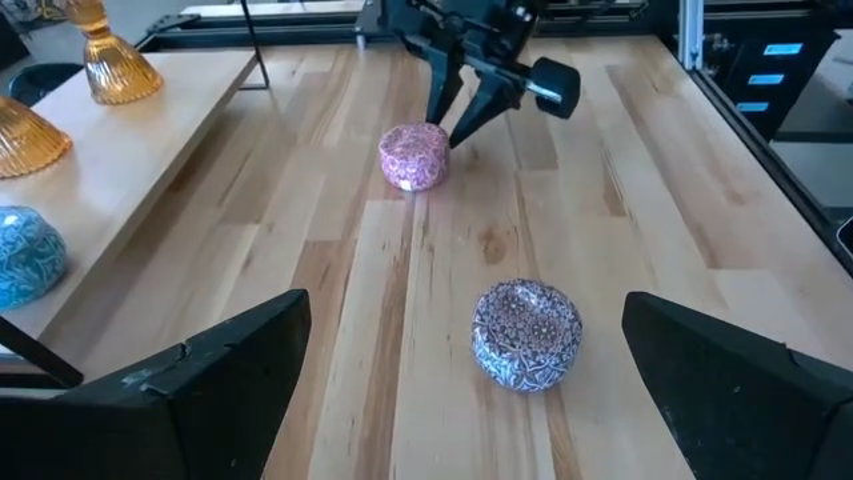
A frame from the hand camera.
(1) I need to line up with the lilac patterned holder seen at (528, 328). How far sideways? No need to be exact.
Solution: It comes to 0.05 m to the right.
(2) Operator check: the short round blue patterned holder seen at (31, 240) left or right of TCP?
Solution: For the short round blue patterned holder seen at (31, 240), it's left.
(3) How much more must the gripper move forward for its fingers to be level with the lilac patterned holder seen at (528, 328)? No need to be exact.
Solution: About 0.12 m, forward only.
(4) how far forward along the approach axis is the short round blue patterned holder seen at (31, 240) relative to the finger tips
No need to be exact.
Solution: 0.14 m or so.
